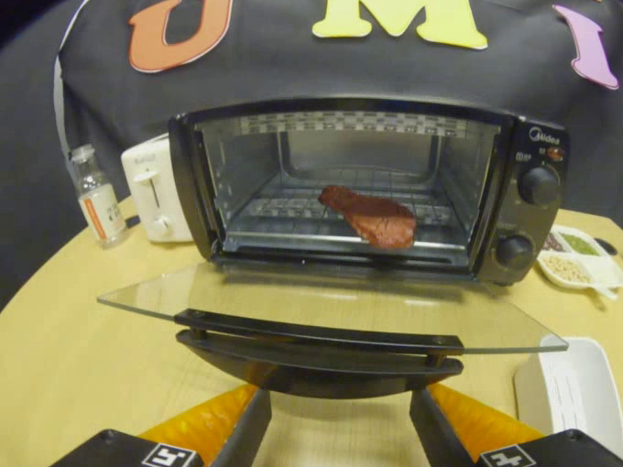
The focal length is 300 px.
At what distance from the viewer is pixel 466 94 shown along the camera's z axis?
486 mm

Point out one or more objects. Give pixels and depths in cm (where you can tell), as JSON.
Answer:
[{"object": "steak", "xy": [372, 215], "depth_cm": 28.7}, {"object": "oven", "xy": [530, 184], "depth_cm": 18.6}, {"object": "white tray", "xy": [575, 390]}, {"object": "lowered glass door", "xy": [328, 312]}]

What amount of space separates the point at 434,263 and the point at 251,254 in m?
0.188

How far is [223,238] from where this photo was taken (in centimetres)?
31.4

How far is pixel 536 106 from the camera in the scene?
44.9 centimetres

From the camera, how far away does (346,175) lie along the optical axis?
1.580 feet

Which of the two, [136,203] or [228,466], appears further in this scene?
[136,203]

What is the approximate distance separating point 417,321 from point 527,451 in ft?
0.667

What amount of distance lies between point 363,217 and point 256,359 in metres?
0.209

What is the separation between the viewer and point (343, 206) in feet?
1.034

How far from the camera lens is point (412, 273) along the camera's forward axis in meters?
0.271

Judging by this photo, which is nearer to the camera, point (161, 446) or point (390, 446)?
point (161, 446)

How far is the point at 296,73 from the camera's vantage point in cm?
53.0

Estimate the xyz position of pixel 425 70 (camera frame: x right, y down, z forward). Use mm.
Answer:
(215, -399, 483)

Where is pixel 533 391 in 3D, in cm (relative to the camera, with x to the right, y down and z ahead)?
(14.7, 11.7, 12.6)

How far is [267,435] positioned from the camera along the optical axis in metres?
0.153
